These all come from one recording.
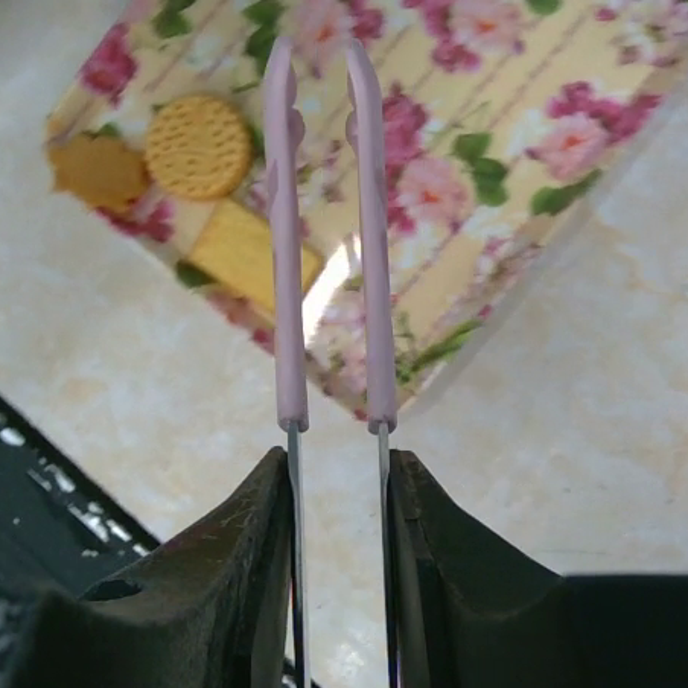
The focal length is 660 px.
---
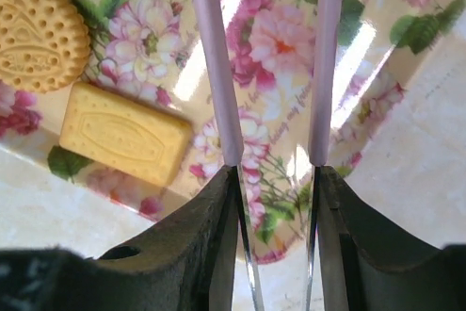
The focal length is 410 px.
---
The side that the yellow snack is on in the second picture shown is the left.
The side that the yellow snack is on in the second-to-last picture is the left.
